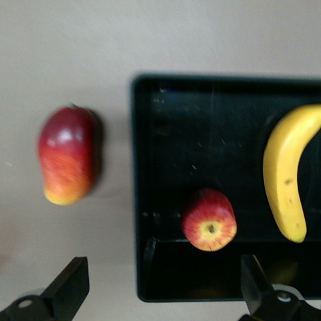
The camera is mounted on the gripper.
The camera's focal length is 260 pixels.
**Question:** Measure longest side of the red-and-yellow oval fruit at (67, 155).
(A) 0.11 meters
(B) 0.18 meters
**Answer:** (A) 0.11 meters

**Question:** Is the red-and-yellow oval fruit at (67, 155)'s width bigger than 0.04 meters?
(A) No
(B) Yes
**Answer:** (B) Yes

